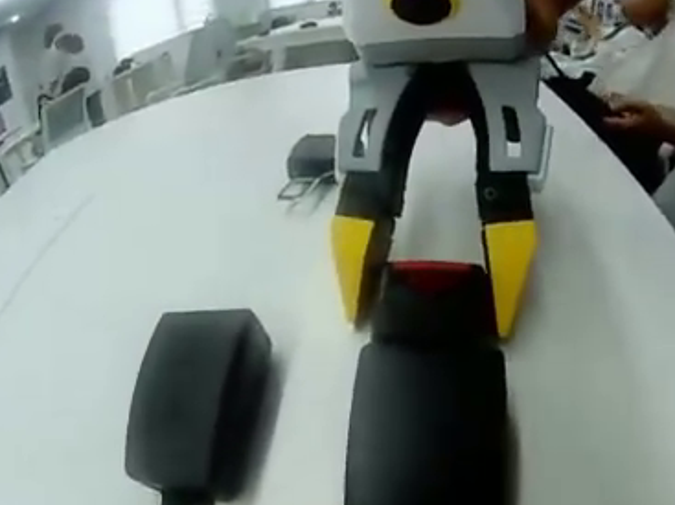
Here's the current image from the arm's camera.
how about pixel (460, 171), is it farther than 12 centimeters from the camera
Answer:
Yep.
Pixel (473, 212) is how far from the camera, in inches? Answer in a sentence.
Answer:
Seen from the camera, pixel (473, 212) lies at a depth of 9.3 inches.
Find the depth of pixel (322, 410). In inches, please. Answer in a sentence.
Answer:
The distance from the camera to pixel (322, 410) is 5.6 inches.
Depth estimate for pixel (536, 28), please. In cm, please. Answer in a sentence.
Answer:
The z-distance from the camera to pixel (536, 28) is 16.6 centimeters.
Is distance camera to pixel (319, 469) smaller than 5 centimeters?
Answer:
Nope.
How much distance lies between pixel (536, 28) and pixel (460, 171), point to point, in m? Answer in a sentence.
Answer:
The straight-line distance between pixel (536, 28) and pixel (460, 171) is 0.131 meters.
